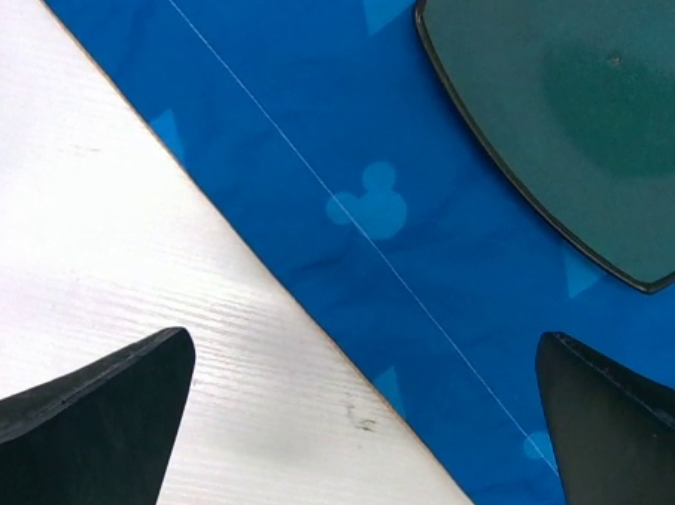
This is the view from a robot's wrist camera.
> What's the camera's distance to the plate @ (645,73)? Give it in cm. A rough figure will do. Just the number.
25
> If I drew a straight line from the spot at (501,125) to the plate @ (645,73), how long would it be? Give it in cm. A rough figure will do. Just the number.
7
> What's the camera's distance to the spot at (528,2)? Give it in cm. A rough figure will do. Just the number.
25
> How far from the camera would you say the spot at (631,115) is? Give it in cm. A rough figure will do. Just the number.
25
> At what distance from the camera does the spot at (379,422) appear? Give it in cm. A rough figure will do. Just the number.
28
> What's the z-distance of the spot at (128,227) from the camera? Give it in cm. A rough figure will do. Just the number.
27
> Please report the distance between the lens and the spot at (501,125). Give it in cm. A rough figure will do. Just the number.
25
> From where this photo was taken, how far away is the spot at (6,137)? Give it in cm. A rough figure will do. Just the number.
26
